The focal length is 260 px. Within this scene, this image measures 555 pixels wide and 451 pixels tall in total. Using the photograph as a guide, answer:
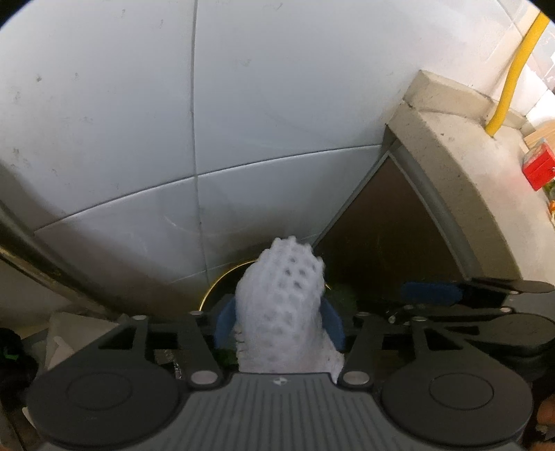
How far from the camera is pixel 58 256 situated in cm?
19.3

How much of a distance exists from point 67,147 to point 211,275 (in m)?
0.332

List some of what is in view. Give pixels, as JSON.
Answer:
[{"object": "white foam net", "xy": [282, 312]}]

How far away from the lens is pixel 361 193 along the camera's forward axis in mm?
355

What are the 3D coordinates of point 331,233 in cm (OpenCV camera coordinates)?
(9.6, -0.5, 46.4)

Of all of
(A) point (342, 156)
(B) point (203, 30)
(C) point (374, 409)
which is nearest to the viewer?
(C) point (374, 409)

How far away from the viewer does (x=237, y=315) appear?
12.1cm

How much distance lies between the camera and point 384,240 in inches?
13.50

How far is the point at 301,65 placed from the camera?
14.8 centimetres

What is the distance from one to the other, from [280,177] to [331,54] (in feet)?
0.449

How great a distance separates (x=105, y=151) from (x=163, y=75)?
0.216 feet

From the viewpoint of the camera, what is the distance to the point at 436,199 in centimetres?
23.4

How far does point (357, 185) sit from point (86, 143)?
331 mm

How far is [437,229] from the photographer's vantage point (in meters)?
0.246

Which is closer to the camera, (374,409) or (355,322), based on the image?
(374,409)

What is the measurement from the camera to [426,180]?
240mm

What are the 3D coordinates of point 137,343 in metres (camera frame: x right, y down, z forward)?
(-0.045, 0.034, 0.068)

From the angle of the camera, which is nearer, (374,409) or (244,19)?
(374,409)
